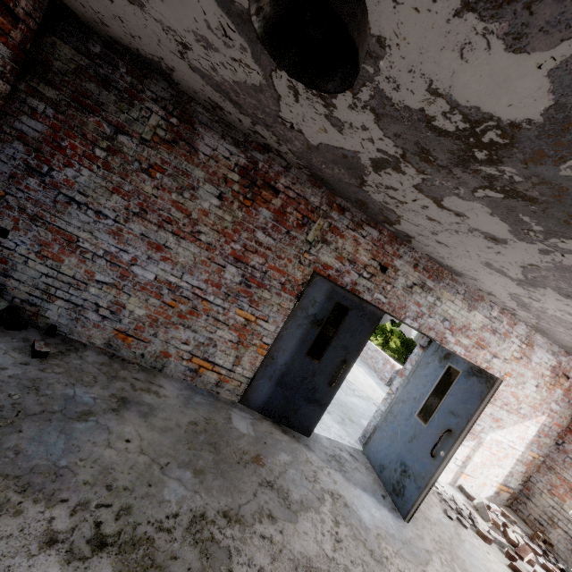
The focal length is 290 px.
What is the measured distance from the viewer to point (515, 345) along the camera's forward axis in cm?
496

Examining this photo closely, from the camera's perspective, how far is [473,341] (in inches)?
187

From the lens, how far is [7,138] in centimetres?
299

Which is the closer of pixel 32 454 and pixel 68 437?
pixel 32 454

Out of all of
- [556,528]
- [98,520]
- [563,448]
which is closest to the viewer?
[98,520]

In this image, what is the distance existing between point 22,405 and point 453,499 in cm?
607

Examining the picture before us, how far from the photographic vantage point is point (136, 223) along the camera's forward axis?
340cm

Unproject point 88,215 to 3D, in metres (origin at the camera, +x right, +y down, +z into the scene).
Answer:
(-2.26, -0.81, 3.29)

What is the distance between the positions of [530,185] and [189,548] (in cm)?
326

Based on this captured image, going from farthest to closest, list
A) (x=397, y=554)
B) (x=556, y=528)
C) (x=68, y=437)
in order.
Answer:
1. (x=556, y=528)
2. (x=397, y=554)
3. (x=68, y=437)

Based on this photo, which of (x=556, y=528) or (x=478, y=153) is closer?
(x=478, y=153)

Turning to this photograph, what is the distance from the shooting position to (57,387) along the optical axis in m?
2.74

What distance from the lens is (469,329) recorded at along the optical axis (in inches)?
185

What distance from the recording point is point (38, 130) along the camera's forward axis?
3031mm

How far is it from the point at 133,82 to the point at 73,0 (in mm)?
693

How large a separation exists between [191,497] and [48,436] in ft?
4.09

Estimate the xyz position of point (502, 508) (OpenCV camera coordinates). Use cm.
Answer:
(406, 418, 536)

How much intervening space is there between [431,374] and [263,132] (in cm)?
405

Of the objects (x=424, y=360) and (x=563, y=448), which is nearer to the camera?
(x=424, y=360)

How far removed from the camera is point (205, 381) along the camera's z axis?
13.0 ft

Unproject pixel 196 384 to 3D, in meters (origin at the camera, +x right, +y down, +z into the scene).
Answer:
(-1.24, 1.37, 3.96)

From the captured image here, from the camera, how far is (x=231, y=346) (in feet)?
12.9

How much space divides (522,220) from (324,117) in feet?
5.22
